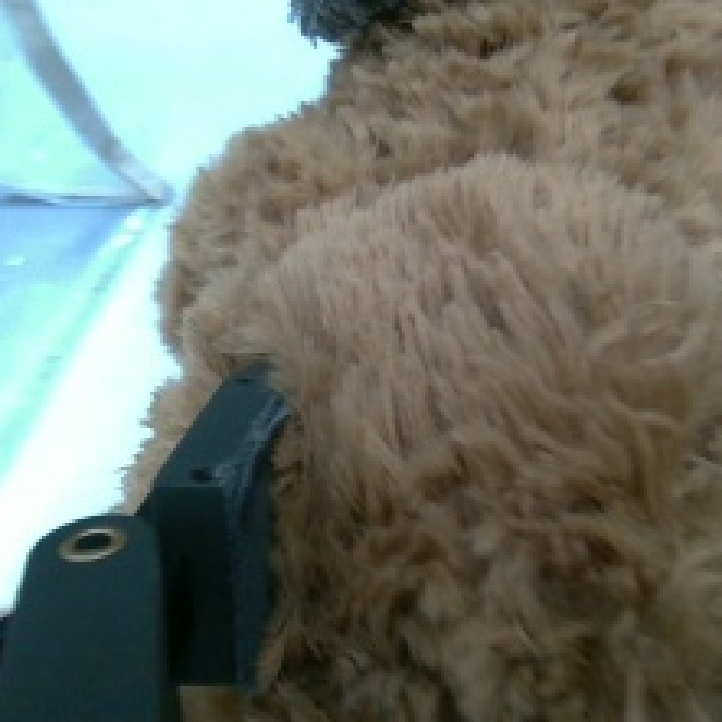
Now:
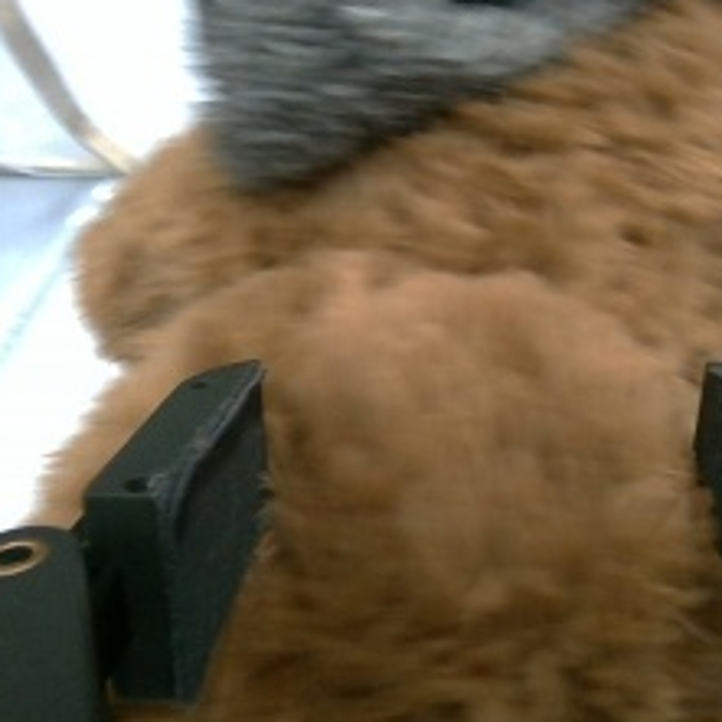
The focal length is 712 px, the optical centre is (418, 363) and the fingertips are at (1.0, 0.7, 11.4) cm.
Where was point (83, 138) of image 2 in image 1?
[116, 165]
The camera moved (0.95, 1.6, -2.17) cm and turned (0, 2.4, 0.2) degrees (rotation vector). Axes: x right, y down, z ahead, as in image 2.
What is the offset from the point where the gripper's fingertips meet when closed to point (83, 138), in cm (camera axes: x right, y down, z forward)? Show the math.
Same point in image 1: (116, 165)
Lens distortion: small
With the camera's turn undone = (116, 165) rotated by (0, -2.4, -0.2) degrees = (79, 162)
Parallax in y = 162 - 138 = 24 px
Pixels from centre = 162 - 363 = -201 px
Depth = (focal length · move down - pixels from centre · move ahead) / parallax = (712 · 1.6 - (-201) · (-2.17)) / 24 = (1139.2 - 436.17) / 24 = 703.03 / 24 = 29.3 cm
Right of the camera = (x - centre x) · depth / focal length = (83 - 418) · 29.3 / 712 = -13.8 cm
Down from the camera = (y - centre y) · depth / focal length = (138 - 363) · 29.3 / 712 = -9.3 cm
Offset = (right, down, depth) - fingertips = (-13.8, -9.3, 29.3) - (1.0, 0.7, 11.4) = (-14.8, -10.0, 17.9) cm
Between the fingers? no
